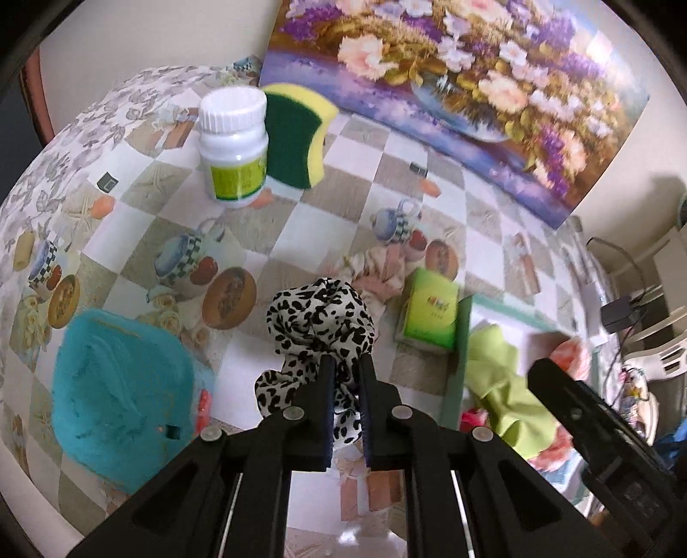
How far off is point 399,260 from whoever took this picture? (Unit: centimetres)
I'd estimate 21.5cm.
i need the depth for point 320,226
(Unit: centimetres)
Roughly 23.5cm from the viewpoint.
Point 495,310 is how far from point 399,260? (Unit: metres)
Best guess: 0.112m.
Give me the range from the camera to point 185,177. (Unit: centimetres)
It's roughly 21.9cm from the lens.
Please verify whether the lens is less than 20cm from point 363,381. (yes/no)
Yes.
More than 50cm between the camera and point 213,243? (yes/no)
No.
